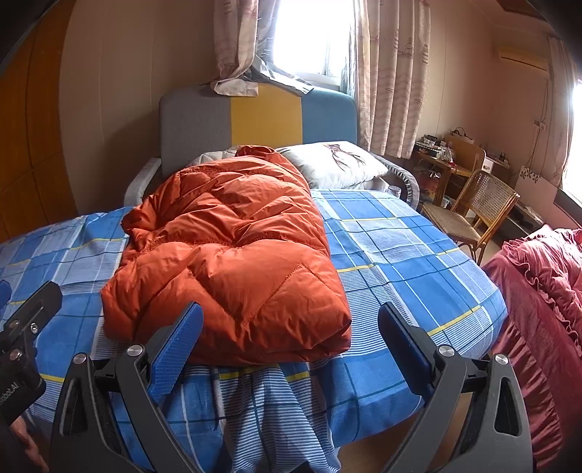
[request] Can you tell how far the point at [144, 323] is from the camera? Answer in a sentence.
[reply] Measured from the camera, the point at [144, 323] is 0.136 m away.
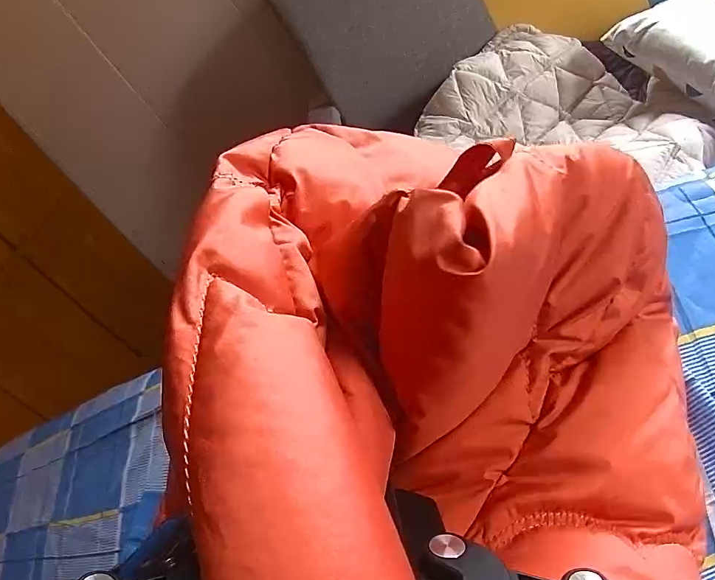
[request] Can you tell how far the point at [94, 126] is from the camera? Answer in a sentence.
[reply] Measured from the camera, the point at [94, 126] is 1.212 m away.
